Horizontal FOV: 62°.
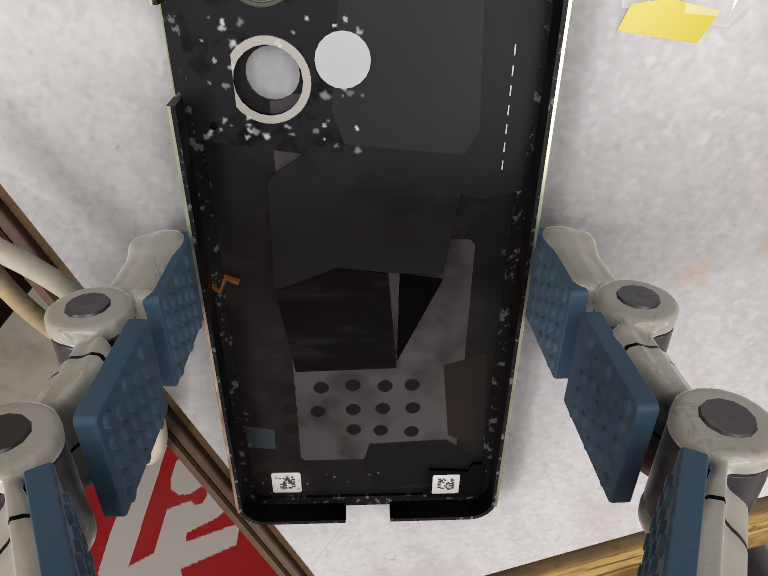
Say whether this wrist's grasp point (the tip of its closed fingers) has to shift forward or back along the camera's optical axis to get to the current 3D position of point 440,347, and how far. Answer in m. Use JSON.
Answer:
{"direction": "forward", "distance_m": 0.027}

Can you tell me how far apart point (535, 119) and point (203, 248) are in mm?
78

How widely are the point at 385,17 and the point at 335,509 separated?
5.46 inches

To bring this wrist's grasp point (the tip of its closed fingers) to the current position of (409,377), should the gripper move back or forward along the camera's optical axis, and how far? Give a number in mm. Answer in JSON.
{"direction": "forward", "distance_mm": 32}

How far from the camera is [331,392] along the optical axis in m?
0.173

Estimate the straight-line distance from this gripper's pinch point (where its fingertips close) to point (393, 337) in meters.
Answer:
0.026

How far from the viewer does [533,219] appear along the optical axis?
0.457ft

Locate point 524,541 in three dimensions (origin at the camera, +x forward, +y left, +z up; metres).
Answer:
(0.213, -0.047, -0.084)

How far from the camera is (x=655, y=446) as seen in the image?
0.107 meters

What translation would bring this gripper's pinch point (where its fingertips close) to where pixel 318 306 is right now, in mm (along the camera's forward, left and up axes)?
(17, 12, -2)

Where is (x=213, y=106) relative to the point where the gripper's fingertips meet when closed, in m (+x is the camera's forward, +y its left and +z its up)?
(-0.010, 0.031, 0.039)

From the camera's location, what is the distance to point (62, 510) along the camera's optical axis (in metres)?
0.079

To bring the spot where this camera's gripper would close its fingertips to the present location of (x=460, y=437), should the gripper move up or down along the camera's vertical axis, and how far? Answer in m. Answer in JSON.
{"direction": "down", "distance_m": 0.041}

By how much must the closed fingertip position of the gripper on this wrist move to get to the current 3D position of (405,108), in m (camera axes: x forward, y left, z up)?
(-0.008, -0.008, 0.039)

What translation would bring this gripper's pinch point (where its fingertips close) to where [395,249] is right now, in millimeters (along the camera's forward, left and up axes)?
(9, -7, 11)

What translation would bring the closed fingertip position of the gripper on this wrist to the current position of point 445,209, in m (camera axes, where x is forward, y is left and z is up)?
(0.004, -0.018, 0.020)

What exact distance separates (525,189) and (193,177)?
7.2 cm

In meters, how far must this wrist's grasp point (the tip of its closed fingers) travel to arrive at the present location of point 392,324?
0.023

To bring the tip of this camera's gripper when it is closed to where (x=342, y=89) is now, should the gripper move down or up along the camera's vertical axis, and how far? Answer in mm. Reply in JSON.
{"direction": "up", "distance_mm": 43}

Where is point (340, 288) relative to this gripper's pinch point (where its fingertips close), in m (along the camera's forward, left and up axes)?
(0.015, 0.007, 0.002)
